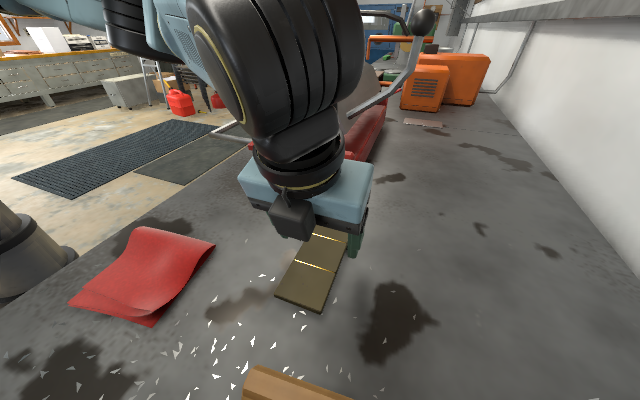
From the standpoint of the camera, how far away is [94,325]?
0.814ft

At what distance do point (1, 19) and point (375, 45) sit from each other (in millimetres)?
6345

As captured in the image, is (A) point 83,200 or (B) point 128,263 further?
(A) point 83,200

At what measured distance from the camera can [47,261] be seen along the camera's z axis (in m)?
0.46

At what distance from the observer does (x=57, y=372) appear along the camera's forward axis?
215 mm

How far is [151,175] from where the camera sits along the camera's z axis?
7.170 feet

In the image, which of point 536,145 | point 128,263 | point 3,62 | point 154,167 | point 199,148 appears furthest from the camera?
point 3,62

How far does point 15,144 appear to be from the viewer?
2783 mm

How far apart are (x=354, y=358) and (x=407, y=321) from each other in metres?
0.07

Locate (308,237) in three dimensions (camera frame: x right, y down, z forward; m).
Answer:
(-0.010, 0.032, 0.195)

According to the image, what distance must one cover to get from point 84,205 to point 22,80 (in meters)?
3.89

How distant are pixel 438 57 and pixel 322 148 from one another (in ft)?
2.98

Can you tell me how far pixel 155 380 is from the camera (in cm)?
21.0

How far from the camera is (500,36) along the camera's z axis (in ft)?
3.60

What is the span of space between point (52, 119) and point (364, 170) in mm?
5455

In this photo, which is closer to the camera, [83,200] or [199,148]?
[83,200]

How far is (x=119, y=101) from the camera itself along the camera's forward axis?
12.441 feet

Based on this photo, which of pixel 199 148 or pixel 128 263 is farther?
pixel 199 148

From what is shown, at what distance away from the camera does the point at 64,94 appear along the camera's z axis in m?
4.78

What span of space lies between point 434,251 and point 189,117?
4184mm

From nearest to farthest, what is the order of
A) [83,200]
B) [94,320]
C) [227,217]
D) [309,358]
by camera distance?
[309,358] → [94,320] → [227,217] → [83,200]

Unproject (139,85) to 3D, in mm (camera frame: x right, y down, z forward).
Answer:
(-3110, -1973, 3911)

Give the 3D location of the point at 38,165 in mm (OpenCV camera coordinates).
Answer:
(-2935, -360, 2367)
